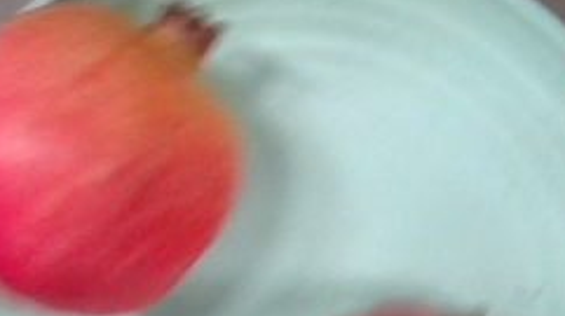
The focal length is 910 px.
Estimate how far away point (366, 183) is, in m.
0.27
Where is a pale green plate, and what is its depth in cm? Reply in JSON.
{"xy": [446, 153], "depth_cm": 26.0}
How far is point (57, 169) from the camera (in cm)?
20.2
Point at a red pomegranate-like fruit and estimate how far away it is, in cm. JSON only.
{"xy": [80, 153], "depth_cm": 20.2}
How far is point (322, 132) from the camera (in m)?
0.27
